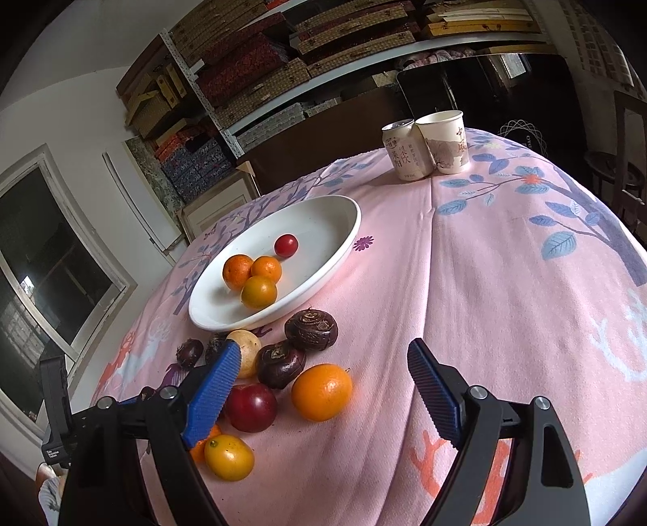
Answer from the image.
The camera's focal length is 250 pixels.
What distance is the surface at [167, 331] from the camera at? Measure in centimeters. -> The surface at [167, 331] sits about 36.4cm away.
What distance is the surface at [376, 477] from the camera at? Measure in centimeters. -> The surface at [376, 477] sits about 10.3cm away.
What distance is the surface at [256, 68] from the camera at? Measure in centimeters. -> The surface at [256, 68] sits about 80.4cm away.
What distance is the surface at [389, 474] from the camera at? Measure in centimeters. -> The surface at [389, 474] sits about 10.1cm away.
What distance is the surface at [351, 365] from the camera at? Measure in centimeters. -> The surface at [351, 365] sits about 17.4cm away.
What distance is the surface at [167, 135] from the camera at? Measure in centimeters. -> The surface at [167, 135] sits about 123.1cm away.
